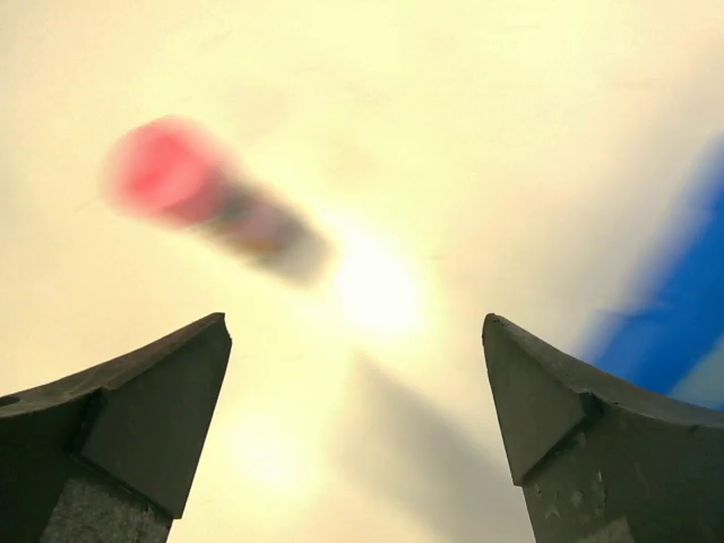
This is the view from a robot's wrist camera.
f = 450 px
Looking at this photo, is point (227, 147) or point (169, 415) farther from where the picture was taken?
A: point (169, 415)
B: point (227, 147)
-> B
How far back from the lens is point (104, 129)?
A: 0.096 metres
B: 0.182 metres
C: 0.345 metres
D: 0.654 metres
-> C
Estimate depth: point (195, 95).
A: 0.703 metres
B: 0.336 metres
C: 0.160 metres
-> B
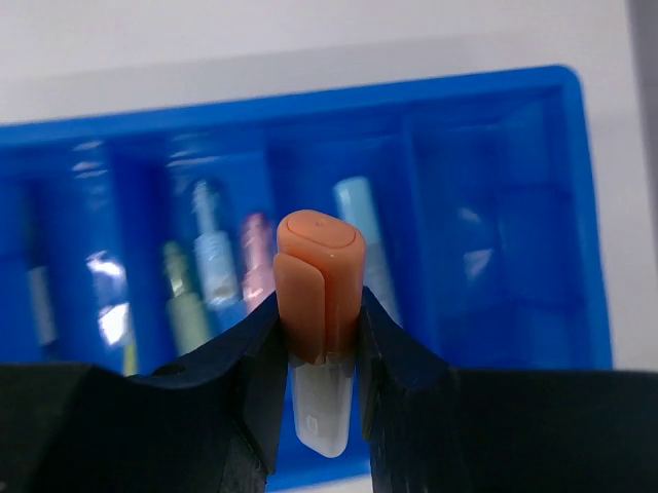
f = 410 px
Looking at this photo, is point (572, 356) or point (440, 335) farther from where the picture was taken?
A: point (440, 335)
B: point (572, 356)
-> A
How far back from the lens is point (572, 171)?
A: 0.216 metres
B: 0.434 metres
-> A
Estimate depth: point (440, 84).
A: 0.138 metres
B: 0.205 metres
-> B
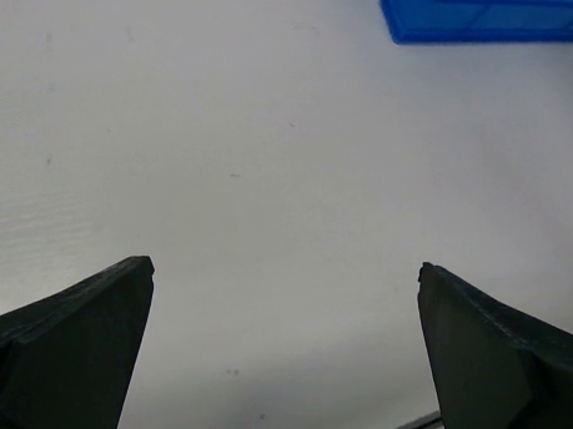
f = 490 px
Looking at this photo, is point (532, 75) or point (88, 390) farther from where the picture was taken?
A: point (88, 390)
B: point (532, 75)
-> B
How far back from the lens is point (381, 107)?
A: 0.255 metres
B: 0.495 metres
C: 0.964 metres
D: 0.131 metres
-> B
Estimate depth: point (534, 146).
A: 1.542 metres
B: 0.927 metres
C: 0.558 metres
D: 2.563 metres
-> C
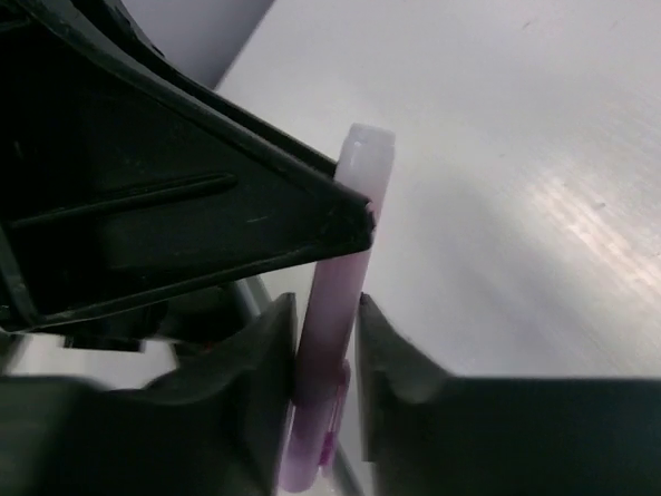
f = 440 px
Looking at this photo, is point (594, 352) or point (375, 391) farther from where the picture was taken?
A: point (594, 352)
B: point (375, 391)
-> A
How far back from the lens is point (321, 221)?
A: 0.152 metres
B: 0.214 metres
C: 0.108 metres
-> C
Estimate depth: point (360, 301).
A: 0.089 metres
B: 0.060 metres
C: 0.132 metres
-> C
